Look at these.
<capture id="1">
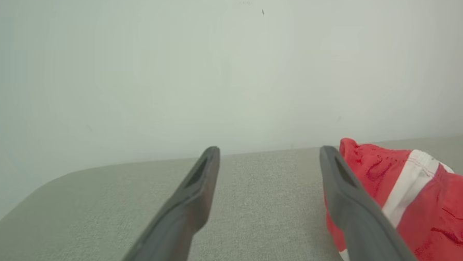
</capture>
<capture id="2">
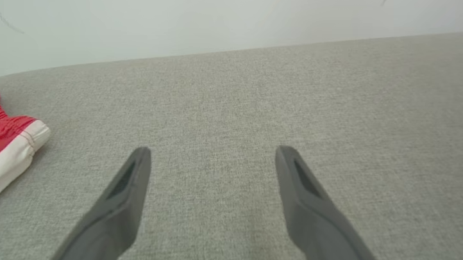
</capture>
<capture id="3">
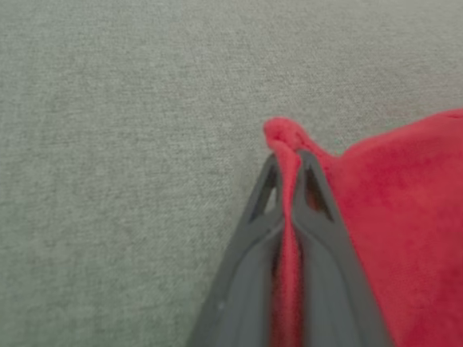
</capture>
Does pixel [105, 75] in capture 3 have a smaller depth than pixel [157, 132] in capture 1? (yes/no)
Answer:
Yes
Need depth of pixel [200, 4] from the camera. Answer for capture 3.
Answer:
8.9 in
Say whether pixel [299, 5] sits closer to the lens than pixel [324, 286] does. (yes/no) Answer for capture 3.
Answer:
No
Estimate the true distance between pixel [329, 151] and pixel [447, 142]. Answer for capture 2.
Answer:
2.8 in
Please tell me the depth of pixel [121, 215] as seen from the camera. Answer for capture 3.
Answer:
4.8 in
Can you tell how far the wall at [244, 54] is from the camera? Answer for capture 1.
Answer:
22.1 in
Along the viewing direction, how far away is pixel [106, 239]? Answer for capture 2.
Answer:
2.9 in
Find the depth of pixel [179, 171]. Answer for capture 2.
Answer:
7.2 in
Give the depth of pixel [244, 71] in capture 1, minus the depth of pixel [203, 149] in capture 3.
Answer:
17.0 in
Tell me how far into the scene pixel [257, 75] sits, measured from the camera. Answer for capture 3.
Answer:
6.8 in
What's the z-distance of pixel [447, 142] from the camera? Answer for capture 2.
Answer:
7.6 in
